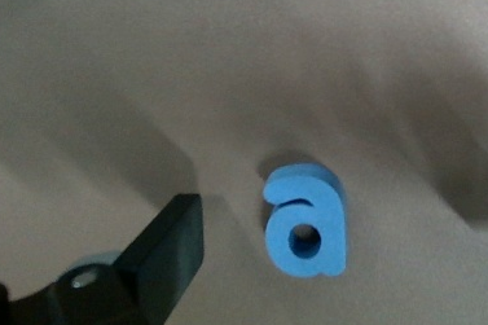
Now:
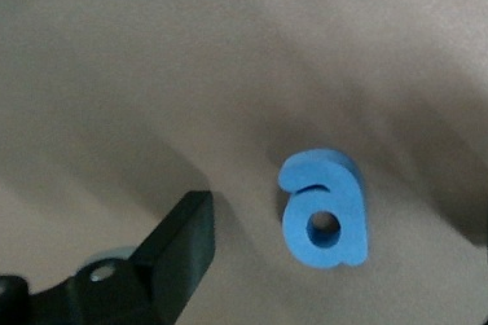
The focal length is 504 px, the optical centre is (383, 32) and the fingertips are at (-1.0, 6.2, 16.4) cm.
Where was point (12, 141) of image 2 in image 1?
[12, 126]
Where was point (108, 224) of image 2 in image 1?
[103, 210]
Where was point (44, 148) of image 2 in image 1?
[44, 133]
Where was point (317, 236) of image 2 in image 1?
[299, 246]
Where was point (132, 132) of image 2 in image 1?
[131, 122]
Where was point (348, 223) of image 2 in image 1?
[328, 236]
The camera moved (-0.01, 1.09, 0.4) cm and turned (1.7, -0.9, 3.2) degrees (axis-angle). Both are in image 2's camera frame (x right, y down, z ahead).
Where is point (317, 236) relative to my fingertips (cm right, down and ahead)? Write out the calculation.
In image 1: (299, 246)
Lens distortion: small
With the camera's turn undone = (299, 246) rotated by (-1.7, 0.9, -3.2) degrees = (319, 268)
Disparity in y = 268 - 236 = 32 px
Pixels from centre = 268 - 32 = 236 px
Depth = (focal length * move down - pixels from centre * move ahead) / disparity = (504 * 1.09 - 236 * 0.4) / 32 = (549.36 - 94.4) / 32 = 454.96 / 32 = 14.2 cm
Right of the camera = (x - centre x) * depth / focal length = (317 - 383) * 14.2 / 504 = -1.9 cm
Down from the camera = (y - centre y) * depth / focal length = (236 - 32) * 14.2 / 504 = 5.7 cm
From the fingertips = (right, down, depth) - fingertips = (-1.9, 5.7, 14.2) - (-1.0, 6.2, 16.4) = (-0.9, -0.5, -2.2) cm
Would closing now pinch that exact spot? yes
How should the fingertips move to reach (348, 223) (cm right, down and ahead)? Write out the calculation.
In image 1: (328, 236)
Lens distortion: small
With the camera's turn undone = (328, 236) rotated by (-1.7, 0.9, -3.2) degrees = (347, 256)
Disparity in y = 256 - 223 = 33 px
Pixels from centre = 256 - 32 = 224 px
Depth = (focal length * move down - pixels from centre * move ahead) / disparity = (504 * 1.09 - 224 * 0.4) / 33 = (549.36 - 89.6) / 33 = 459.76 / 33 = 13.9 cm
Right of the camera = (x - centre x) * depth / focal length = (348 - 383) * 13.9 / 504 = -1.0 cm
Down from the camera = (y - centre y) * depth / focal length = (223 - 32) * 13.9 / 504 = 5.3 cm
From the fingertips = (right, down, depth) - fingertips = (-1.0, 5.3, 13.9) - (-1.0, 6.2, 16.4) = (0.0, -0.9, -2.5) cm
Would closing now pinch that exact spot? maybe
